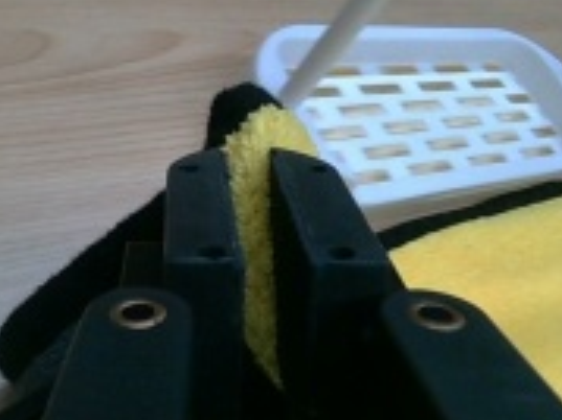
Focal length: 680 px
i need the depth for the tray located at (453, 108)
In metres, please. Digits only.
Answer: 0.276
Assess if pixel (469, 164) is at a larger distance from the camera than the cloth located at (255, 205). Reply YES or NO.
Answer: YES.
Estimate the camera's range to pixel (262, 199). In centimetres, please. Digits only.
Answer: 10.3
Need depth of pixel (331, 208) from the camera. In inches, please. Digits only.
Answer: 3.5
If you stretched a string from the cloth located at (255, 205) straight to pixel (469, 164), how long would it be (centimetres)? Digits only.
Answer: 17.3
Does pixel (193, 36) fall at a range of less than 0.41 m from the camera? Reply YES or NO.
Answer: YES.
